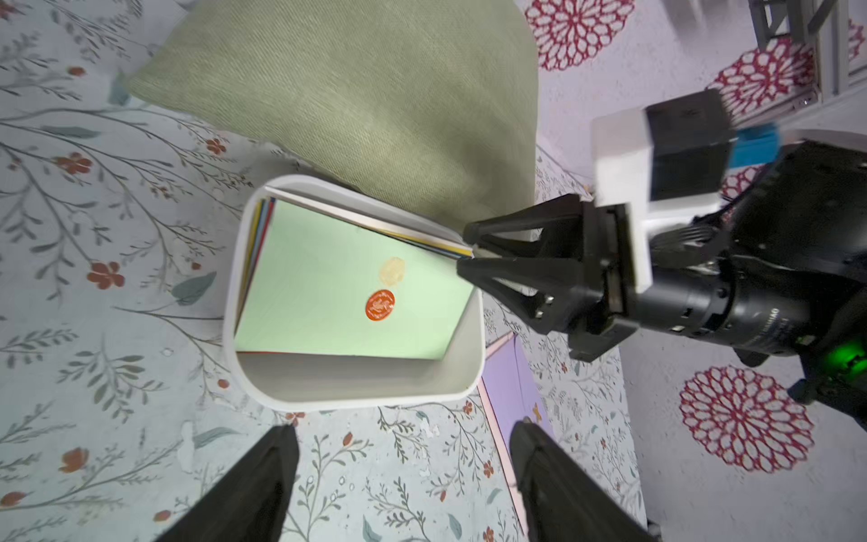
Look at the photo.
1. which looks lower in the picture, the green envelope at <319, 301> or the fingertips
The fingertips are lower in the picture.
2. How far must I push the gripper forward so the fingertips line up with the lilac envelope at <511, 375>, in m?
Roughly 0.261 m ahead of the tips.
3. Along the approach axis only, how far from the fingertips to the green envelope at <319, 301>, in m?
0.132 m forward.
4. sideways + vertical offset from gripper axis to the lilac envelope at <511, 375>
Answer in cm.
The alignment correction needed for the lilac envelope at <511, 375> in the gripper's frame is 14.2 cm right and 23.7 cm down.
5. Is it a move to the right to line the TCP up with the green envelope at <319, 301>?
No
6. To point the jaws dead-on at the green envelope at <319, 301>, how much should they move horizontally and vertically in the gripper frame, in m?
Move the gripper 0.071 m left and 0.036 m down.
